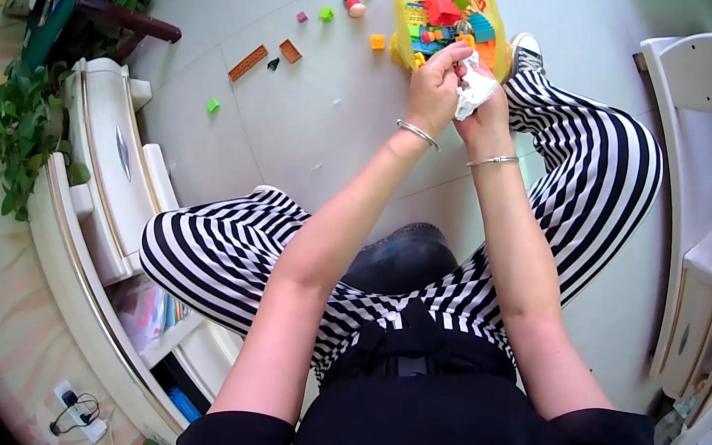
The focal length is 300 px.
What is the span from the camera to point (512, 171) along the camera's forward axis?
303 mm

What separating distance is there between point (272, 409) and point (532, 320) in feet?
0.909

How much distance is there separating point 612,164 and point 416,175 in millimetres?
465

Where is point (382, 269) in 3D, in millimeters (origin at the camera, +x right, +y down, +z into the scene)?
(48, 86, 533)

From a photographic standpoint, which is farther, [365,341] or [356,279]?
[356,279]

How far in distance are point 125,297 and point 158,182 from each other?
348 millimetres

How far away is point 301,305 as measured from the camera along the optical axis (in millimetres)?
280

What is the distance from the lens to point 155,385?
1.567ft

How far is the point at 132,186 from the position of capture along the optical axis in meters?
0.591

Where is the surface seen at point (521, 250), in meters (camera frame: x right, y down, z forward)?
(0.183, 0.033, 0.293)

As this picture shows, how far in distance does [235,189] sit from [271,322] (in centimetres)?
60.2

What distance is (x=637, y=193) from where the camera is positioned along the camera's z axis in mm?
204

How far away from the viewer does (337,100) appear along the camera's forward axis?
0.667 meters

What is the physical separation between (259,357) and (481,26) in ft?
2.161

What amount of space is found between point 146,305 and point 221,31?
0.765 metres

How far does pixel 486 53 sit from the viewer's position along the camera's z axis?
47.7 cm

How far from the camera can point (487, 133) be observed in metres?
0.302

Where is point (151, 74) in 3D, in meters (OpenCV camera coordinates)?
(-0.690, -0.478, 0.719)

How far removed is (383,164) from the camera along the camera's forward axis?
0.308 meters
